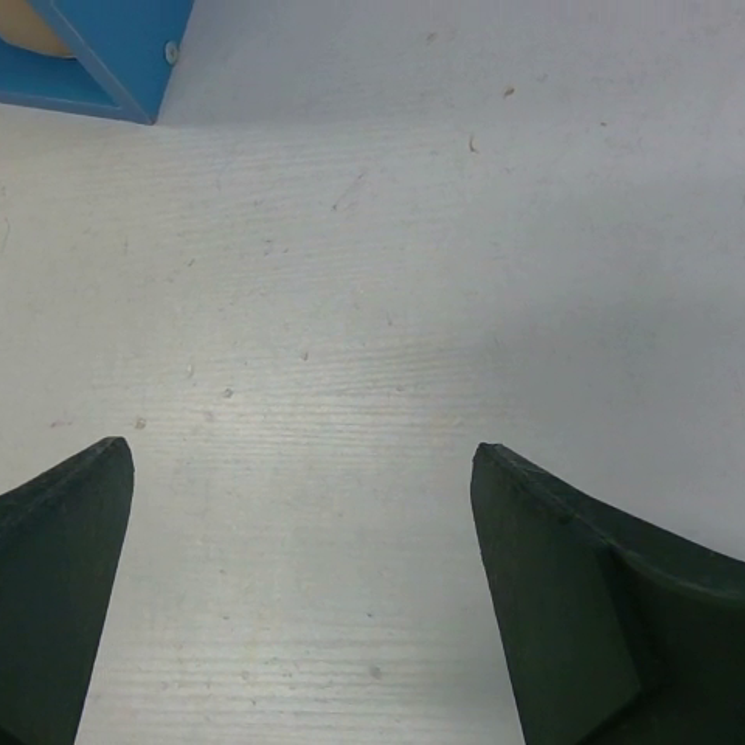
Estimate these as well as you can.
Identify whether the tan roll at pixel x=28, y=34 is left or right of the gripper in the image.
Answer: left
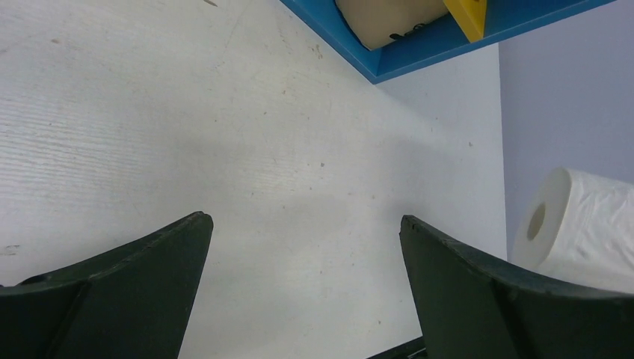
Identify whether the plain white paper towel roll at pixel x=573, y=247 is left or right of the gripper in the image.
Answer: right
